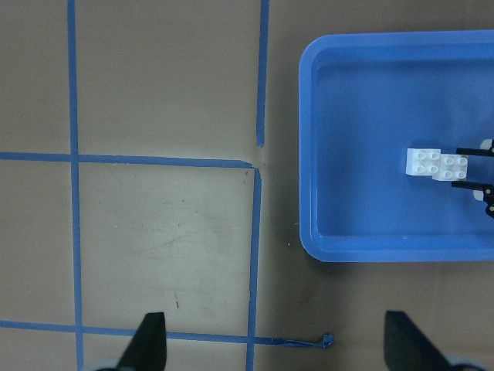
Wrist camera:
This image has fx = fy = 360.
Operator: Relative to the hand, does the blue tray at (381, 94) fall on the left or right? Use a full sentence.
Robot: From the hand's current position, the blue tray at (381, 94) is to the right.
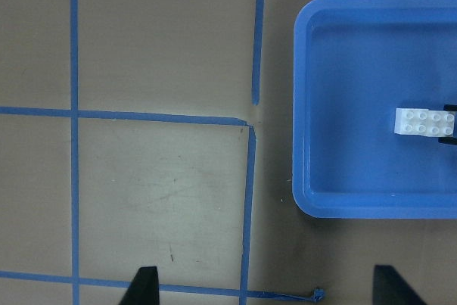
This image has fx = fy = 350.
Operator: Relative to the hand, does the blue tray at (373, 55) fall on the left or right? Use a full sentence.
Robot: From the hand's current position, the blue tray at (373, 55) is to the right.
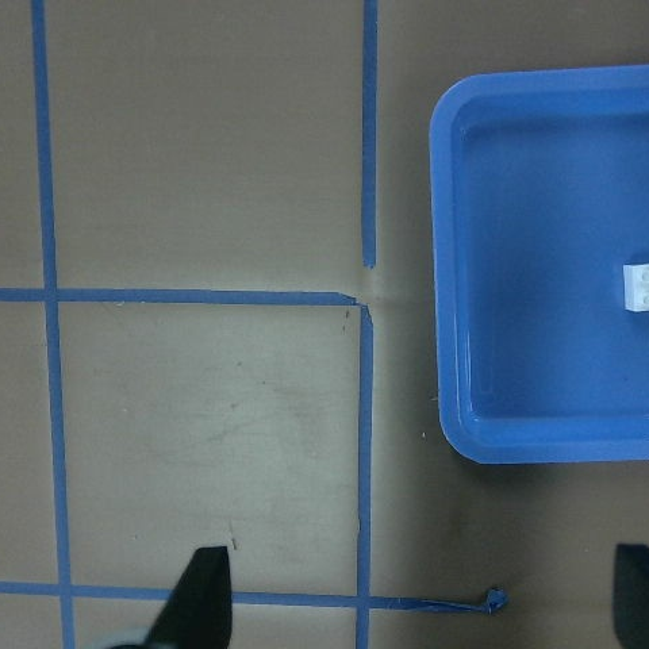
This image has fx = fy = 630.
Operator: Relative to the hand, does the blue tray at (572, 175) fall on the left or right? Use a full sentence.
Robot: From the hand's current position, the blue tray at (572, 175) is to the right.
